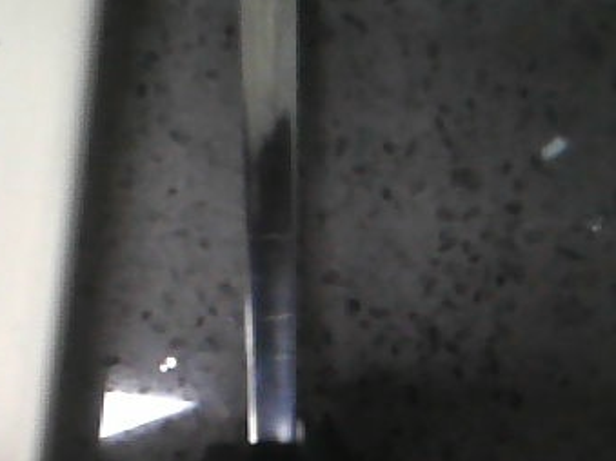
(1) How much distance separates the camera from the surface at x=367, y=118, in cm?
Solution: 12.6
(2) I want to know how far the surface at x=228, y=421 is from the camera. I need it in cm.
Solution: 12.6
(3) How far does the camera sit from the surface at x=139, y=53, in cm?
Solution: 12.7
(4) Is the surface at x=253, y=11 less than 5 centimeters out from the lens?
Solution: No
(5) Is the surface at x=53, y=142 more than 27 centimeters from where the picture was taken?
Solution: No
